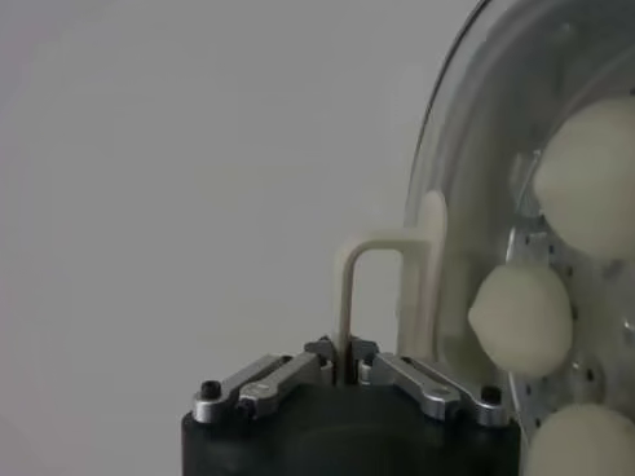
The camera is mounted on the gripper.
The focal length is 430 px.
**Question:** Does point 62,439 appear closer to the camera than point 60,44 in this picture?
**Answer:** no

**Question:** From where this photo was taken, how far away is point 154,120? A rough figure will do. Don't use digits.
**Answer:** forty-six centimetres

**Question:** What distance is point 188,382 from the camera at? A rough figure will do. Don't use digits.
**Answer:** fifty-two centimetres

**Question:** How far from the camera would you say point 10,254 is? A rough figure will do. Don't use digits.
**Answer:** forty-eight centimetres

**Question:** Estimate the distance between the camera and point 180,212. A rough figure will do. Don't use digits.
**Answer:** forty-eight centimetres

**Question:** Are the camera and point 382,207 less than 40 centimetres apart?
**Answer:** no

**Question:** How long would a straight line from point 180,212 to point 154,120 be? A rough figure will do. Don't use digits.
**Answer:** ten centimetres

